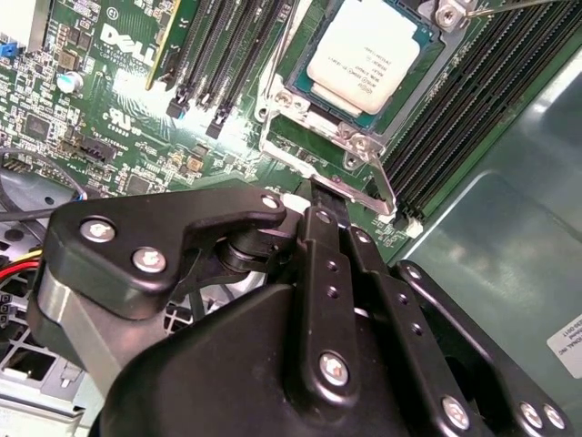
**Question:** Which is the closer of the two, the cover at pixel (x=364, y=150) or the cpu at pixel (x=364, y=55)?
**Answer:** cpu

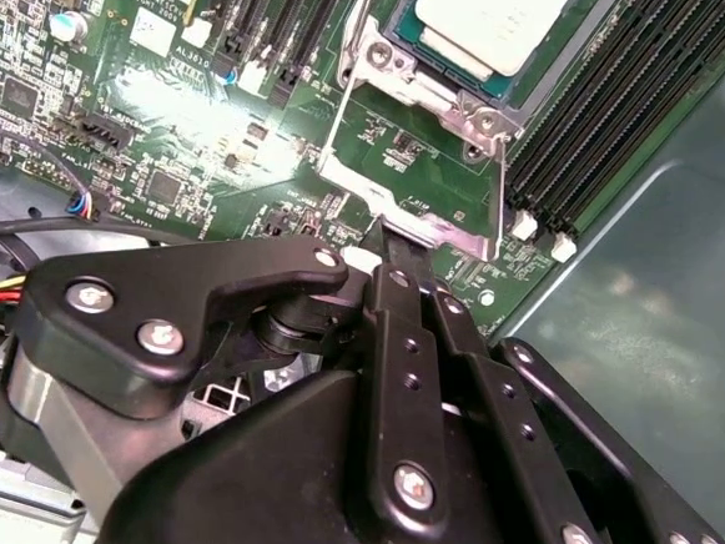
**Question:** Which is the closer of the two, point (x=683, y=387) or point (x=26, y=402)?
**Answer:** point (x=26, y=402)

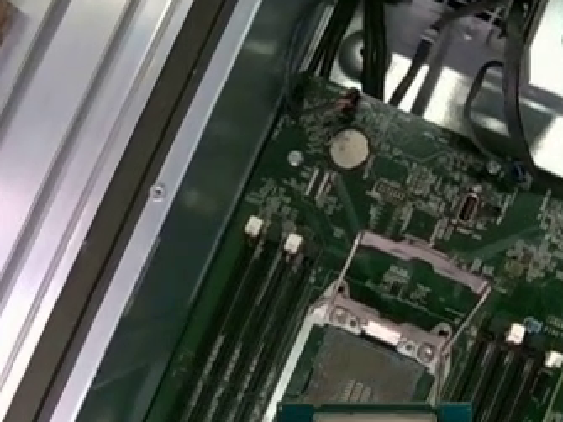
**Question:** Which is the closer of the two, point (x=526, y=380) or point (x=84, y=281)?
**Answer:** point (x=84, y=281)

